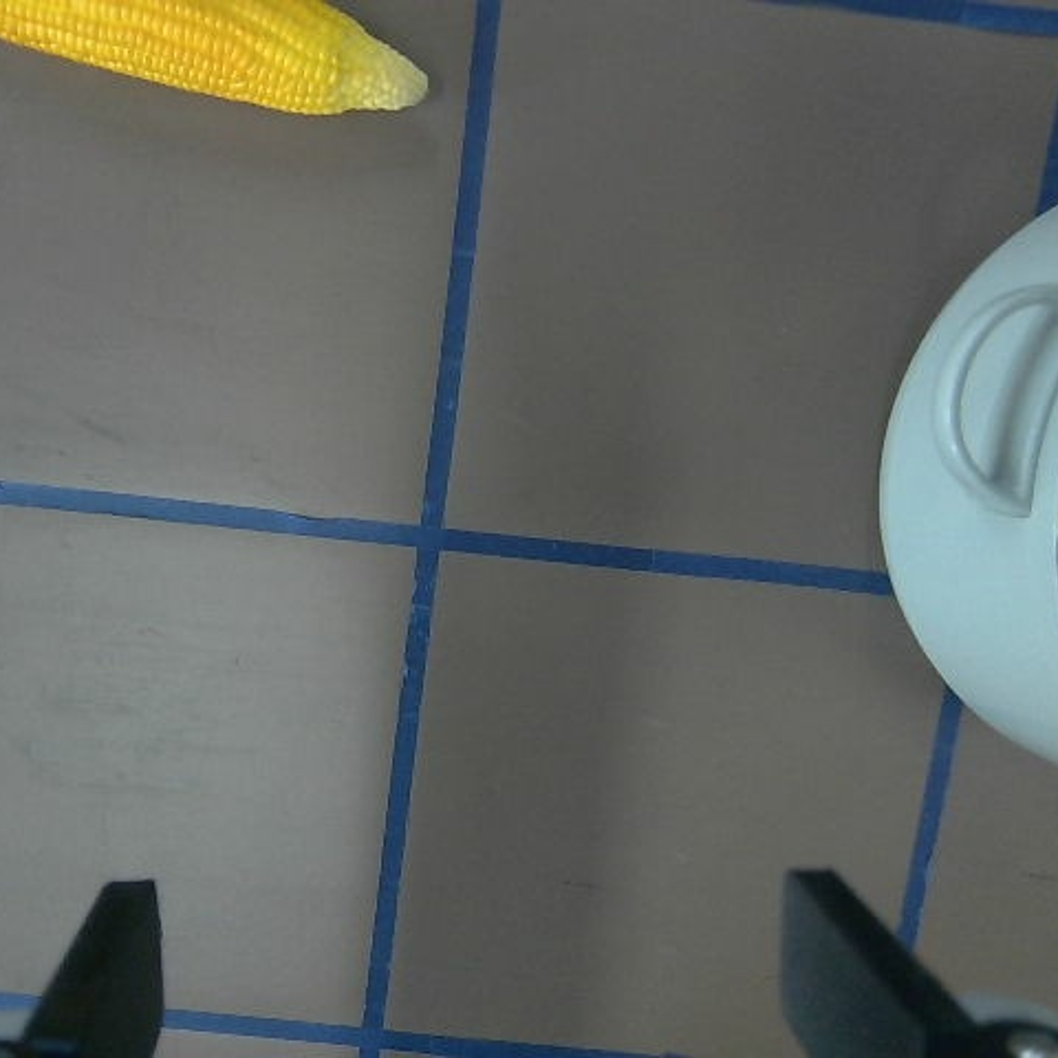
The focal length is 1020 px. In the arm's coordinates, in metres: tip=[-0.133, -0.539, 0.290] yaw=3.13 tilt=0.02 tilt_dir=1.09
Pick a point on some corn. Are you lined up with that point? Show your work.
Corn: pixel (190, 49)
Spot straight below the gripper: (418, 582)
Gap right in the image ~ -0.084 m
Gap up in the image ~ 0.209 m
Image right, in the arm's axes = (cos(yaw), sin(yaw)) = (cos(3.13), sin(3.13)) = (-1.000, 0.012)
Image up, in the arm's axes = (-sin(yaw), cos(yaw)) = (-0.012, -1.000)
Move = gap right * image right + gap up * image up = -0.084 * (-1.000, 0.012) + 0.209 * (-0.012, -1.000) = (0.081, -0.210) m
New position = tip + move = (-0.133, -0.539) + (0.081, -0.210) = (-0.052, -0.749) m
Distance to move = sqrt(0.081**2 + (-0.210)**2) = 0.225 m
Lined up (within 0.02 m)? 0.225 >= 0.02, so no
